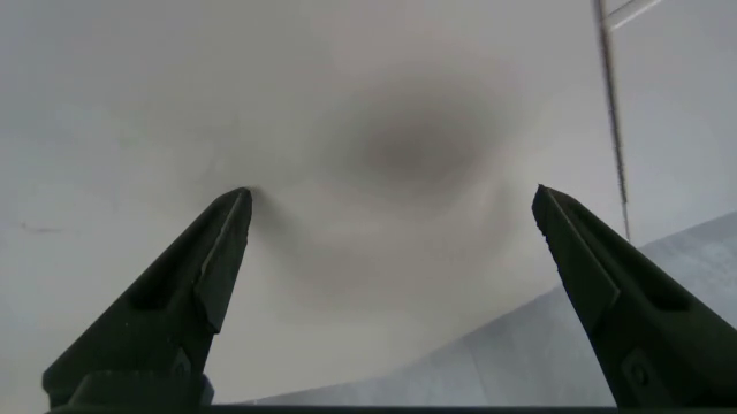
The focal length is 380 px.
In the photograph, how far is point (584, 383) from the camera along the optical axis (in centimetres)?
52.4

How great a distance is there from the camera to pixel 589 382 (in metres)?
0.522
